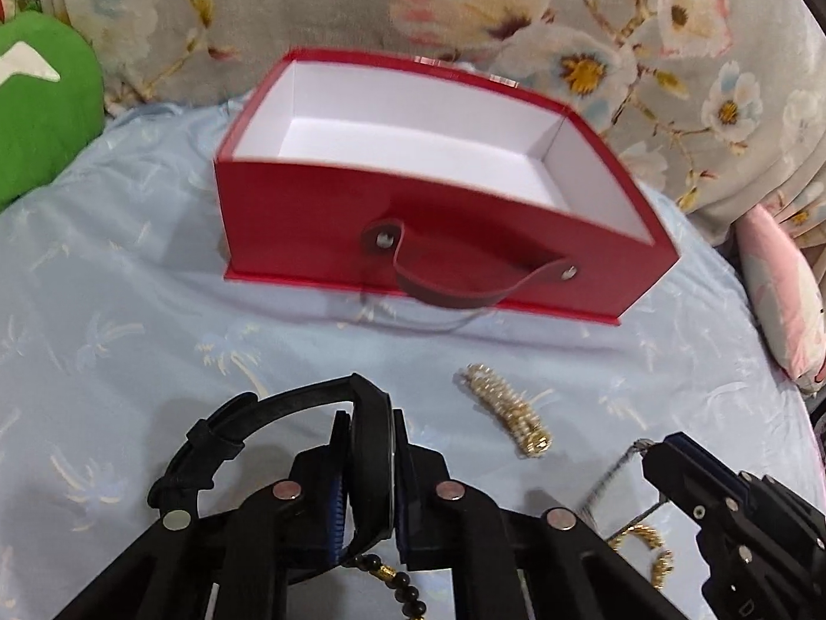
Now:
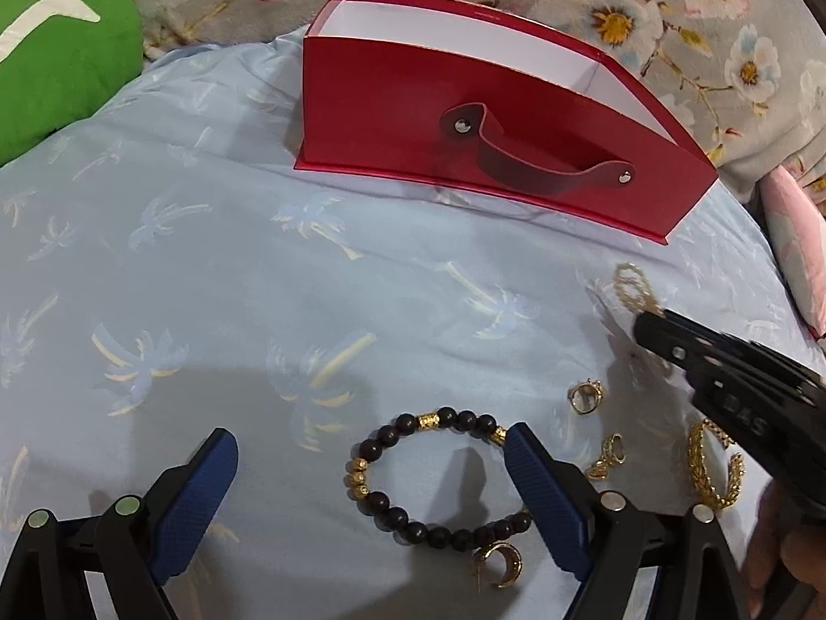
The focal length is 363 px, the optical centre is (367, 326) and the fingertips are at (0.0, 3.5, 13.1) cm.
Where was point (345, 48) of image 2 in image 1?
[256, 172]
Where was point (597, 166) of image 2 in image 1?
[530, 276]
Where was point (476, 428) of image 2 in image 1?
[363, 564]
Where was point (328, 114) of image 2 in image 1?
[249, 231]
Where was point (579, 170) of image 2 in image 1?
[506, 284]
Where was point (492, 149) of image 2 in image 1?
[406, 278]
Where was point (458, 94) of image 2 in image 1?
[378, 208]
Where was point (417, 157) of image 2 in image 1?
[343, 266]
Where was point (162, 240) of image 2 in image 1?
[102, 365]
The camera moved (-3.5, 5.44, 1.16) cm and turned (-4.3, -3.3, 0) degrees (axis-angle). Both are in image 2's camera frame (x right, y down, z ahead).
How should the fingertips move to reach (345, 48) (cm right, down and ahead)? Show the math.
In image 1: (256, 172)
Lens distortion: too large to triangulate
Depth ≈ 14.8 cm
Right of the camera ≈ -1.2 cm
Down from the camera ≈ -14.4 cm
Offset = (right, down, depth) − fingertips = (-1.2, -14.4, 14.8) − (0.0, 3.5, 13.1) = (-1.2, -17.9, 1.7) cm
Between the fingers? no
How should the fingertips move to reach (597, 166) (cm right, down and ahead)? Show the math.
In image 1: (530, 276)
Lens distortion: too large to triangulate
Depth ≈ 17.7 cm
Right of the camera ≈ 14.3 cm
Down from the camera ≈ -9.9 cm
Offset = (right, down, depth) − fingertips = (14.3, -9.9, 17.7) − (0.0, 3.5, 13.1) = (14.3, -13.4, 4.6) cm
Between the fingers? no
